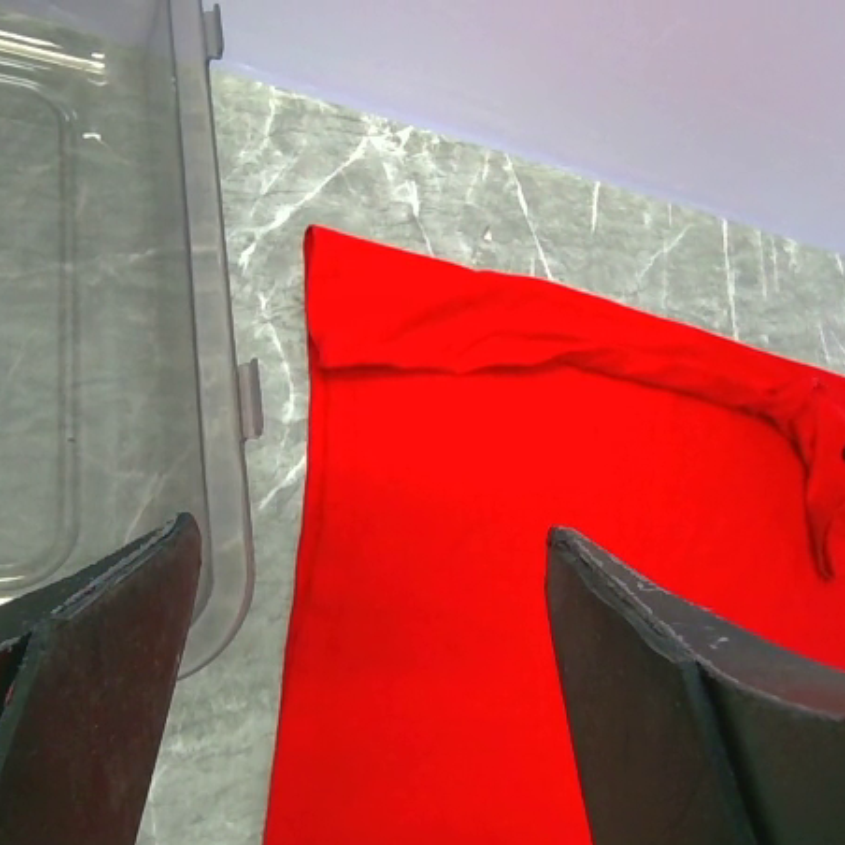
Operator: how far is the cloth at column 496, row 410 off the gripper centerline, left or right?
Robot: Best guess: 2.6 inches to the right.
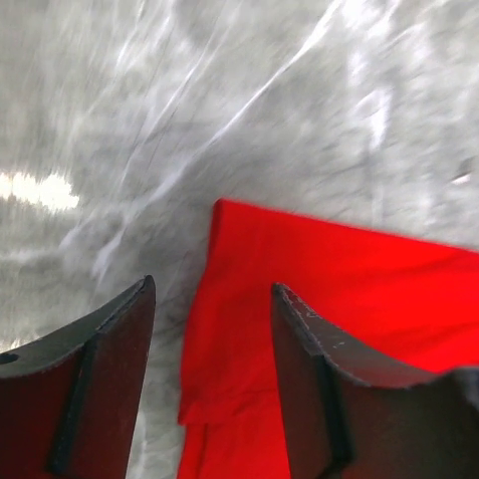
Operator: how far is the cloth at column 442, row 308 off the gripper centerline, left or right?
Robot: Best guess: 4.8 inches to the right.
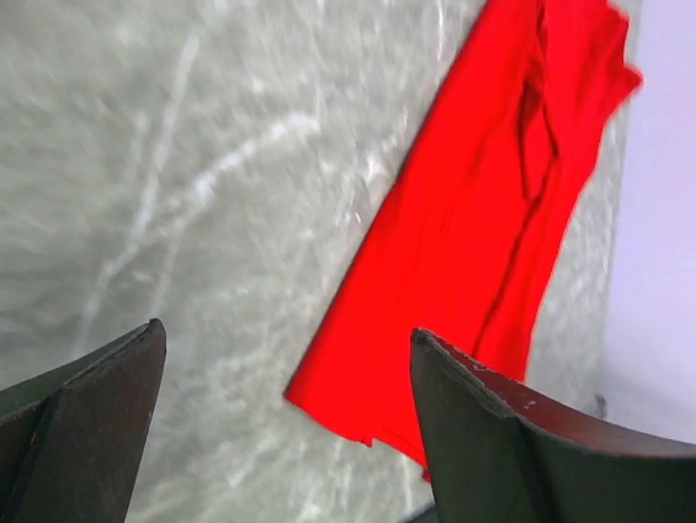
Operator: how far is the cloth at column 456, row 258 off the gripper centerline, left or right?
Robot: Best guess: 5.3 inches to the right.
